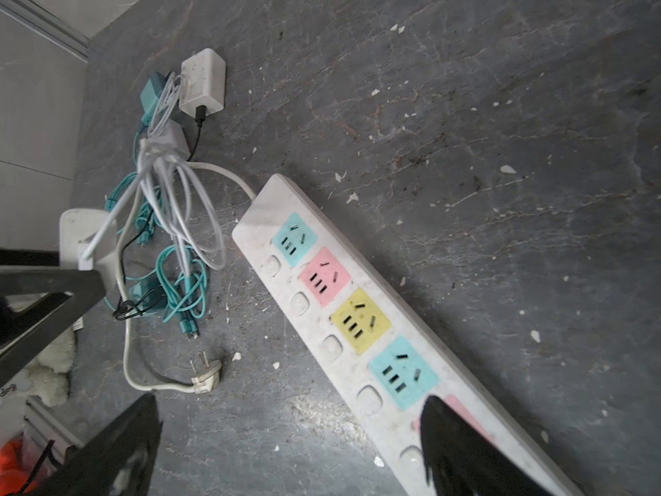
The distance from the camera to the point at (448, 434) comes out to 83 mm.
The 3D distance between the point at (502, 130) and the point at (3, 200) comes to 791 mm.
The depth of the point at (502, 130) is 217 mm.
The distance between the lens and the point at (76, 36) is 527 mm.
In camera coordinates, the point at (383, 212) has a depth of 244 mm.
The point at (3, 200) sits 456 mm from the camera.
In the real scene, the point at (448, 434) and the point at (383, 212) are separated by 179 mm, point to point.
